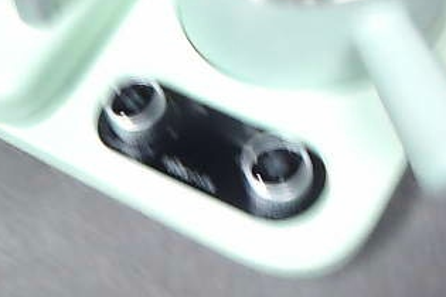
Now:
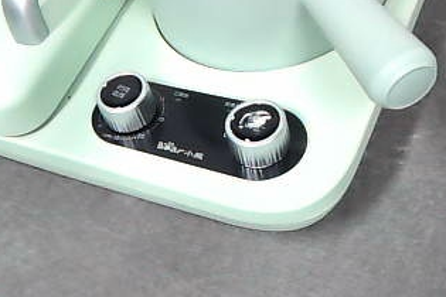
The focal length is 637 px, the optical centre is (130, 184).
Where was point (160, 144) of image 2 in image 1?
[165, 158]
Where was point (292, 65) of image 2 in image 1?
[324, 88]
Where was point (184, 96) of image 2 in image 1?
[201, 112]
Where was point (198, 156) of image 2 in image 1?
[207, 180]
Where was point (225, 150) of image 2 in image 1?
[237, 180]
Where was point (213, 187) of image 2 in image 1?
[220, 222]
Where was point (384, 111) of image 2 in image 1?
hidden
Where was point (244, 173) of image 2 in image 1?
[255, 210]
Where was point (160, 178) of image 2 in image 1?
[164, 201]
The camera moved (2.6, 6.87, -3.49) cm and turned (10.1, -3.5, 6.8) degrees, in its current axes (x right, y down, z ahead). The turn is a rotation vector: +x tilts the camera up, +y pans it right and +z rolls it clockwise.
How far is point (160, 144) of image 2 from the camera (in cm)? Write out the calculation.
Same point in image 1: (165, 158)
Lens distortion: small
Without the rotation = (165, 158) rotated by (-10.1, 3.5, -6.8) degrees = (208, 264)
Disparity in y = 264 - 144 = 120 px
Pixels from centre = 264 - 184 = 80 px
Depth = (focal length · move down - pixels from centre · move ahead) / disparity = (637 · 6.87 - 80 · (-3.49)) / 120 = (4376.19 - (-279.2)) / 120 = 4655.39 / 120 = 38.8 cm
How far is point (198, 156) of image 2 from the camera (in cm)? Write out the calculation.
Same point in image 1: (207, 180)
Lens distortion: small
Without the rotation = (207, 180) rotated by (-10.1, 3.5, -6.8) degrees = (254, 282)
Disparity in y = 282 - 156 = 126 px
Pixels from centre = 282 - 184 = 98 px
Depth = (focal length · move down - pixels from centre · move ahead) / disparity = (637 · 6.87 - 98 · (-3.49)) / 126 = (4376.19 - (-342.02)) / 126 = 4718.21 / 126 = 37.4 cm
